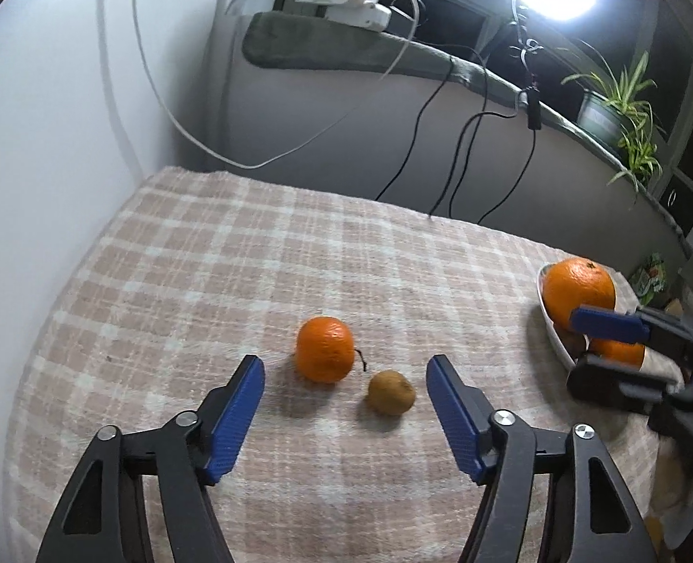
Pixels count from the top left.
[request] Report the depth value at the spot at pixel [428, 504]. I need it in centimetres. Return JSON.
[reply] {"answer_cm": 12.3}
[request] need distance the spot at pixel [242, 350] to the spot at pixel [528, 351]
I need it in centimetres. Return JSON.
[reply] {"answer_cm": 23.0}
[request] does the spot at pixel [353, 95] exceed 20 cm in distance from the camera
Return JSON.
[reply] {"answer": true}
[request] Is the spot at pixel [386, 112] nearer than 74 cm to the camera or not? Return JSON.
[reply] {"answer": true}
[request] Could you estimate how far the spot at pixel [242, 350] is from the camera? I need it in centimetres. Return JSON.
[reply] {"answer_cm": 16.7}
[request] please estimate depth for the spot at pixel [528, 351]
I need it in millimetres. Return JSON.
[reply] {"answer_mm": 221}
